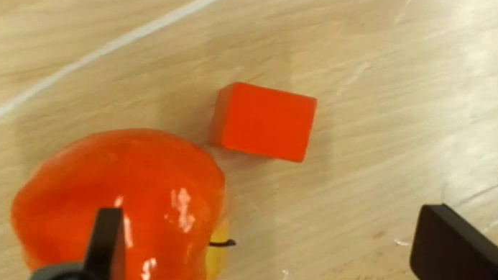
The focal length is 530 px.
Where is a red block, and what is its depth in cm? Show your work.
Pixel: (269, 122)
Endpoints: (255, 155), (269, 89)
Size in pixels = √((269 - 255)² + (155 - 89)²) = 67 px
True size ≈ 2.7 cm
Depth = focal length × true size / size in pixels = 530 × 2.7 / 67 = 21.4 cm
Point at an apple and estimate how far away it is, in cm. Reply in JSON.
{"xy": [140, 194], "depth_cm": 18.6}
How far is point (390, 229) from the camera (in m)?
0.27
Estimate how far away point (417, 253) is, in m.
0.16
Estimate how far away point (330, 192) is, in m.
0.26
